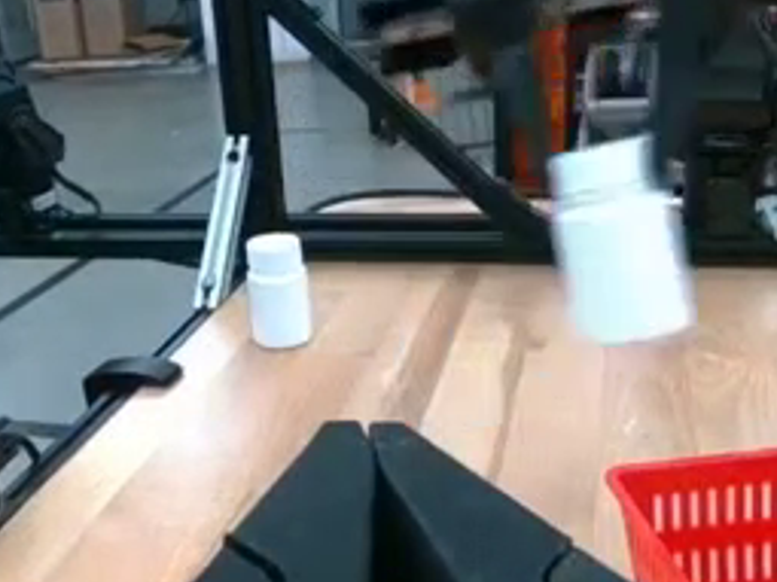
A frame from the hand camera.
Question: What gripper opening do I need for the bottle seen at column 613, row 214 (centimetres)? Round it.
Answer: 4 cm.

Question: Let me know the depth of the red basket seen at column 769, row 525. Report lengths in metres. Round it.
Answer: 0.38 m.

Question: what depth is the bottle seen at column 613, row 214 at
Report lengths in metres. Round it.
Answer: 0.34 m.

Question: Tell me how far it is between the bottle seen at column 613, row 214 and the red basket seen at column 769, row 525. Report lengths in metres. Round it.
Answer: 0.15 m.

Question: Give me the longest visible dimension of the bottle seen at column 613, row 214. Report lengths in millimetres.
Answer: 68 mm.

